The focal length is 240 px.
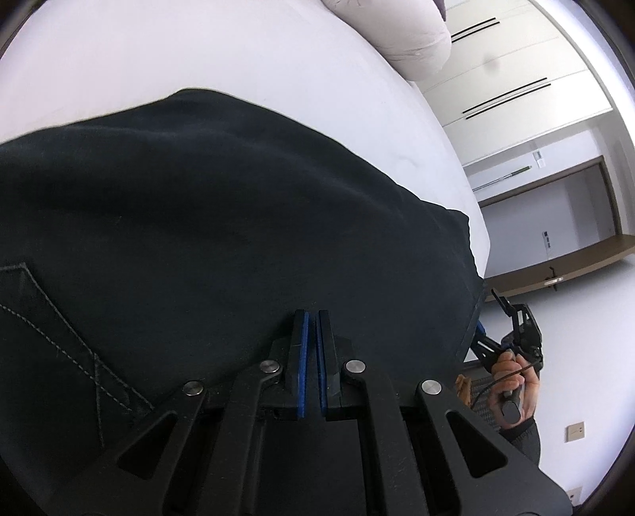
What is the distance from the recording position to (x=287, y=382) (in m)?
0.072

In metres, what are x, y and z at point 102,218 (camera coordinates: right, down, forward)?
(-0.080, -0.016, 0.069)

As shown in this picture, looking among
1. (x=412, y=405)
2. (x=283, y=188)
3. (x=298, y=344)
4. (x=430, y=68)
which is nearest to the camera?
(x=412, y=405)

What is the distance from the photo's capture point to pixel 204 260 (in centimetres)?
10.1

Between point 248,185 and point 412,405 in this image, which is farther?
point 248,185

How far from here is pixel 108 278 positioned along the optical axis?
6.9 cm

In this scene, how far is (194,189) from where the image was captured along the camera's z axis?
0.095 meters

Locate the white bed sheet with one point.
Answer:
(198, 51)

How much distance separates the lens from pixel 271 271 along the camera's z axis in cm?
12.4

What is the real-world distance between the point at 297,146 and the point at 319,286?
0.089m

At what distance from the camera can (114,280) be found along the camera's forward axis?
0.232 feet

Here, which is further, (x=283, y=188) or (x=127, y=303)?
(x=283, y=188)

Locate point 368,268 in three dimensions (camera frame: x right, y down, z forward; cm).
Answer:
(4.1, 0.7, 16.8)

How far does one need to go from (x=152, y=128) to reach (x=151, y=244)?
5.7cm

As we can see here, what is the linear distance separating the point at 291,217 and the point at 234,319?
62 millimetres

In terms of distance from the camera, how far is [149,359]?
0.241 feet

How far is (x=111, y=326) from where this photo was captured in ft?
0.220

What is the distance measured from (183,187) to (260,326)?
71 millimetres
